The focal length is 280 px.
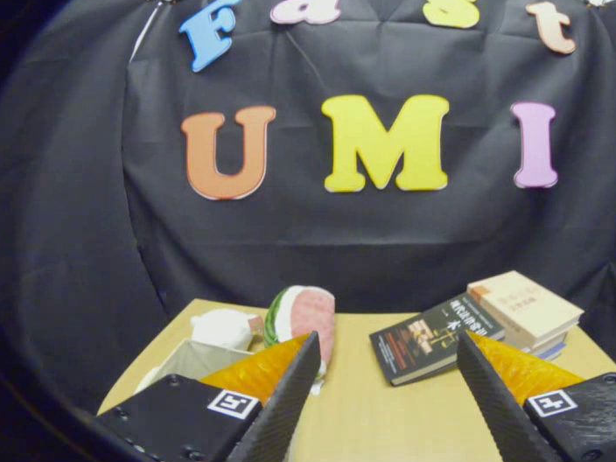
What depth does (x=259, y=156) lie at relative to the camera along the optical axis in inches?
31.81

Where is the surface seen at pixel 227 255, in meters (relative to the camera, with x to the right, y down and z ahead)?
(-0.273, 0.095, 0.906)

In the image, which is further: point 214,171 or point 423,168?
point 214,171

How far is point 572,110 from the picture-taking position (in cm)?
50.6

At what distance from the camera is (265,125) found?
30.77 inches

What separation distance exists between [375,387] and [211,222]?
2.329 feet

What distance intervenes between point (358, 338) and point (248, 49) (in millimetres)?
1029

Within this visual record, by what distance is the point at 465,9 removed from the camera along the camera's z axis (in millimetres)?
506

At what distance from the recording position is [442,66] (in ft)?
1.982

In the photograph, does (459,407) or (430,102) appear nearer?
(459,407)

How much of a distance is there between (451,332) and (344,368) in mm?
252

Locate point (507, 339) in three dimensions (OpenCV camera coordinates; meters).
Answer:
(0.388, 0.275, 0.436)

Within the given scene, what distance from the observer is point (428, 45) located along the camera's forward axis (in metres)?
0.591

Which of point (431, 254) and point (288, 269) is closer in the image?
point (431, 254)

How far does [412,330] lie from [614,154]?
3.130 feet

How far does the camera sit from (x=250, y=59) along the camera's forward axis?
0.732 m

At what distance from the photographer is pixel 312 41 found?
66.7 cm

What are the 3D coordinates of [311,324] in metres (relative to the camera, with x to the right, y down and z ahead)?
(-0.003, 0.221, 0.562)

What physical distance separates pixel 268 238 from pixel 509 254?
0.760 meters

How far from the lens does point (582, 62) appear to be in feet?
1.386

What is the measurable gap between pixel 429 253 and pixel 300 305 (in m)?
0.421
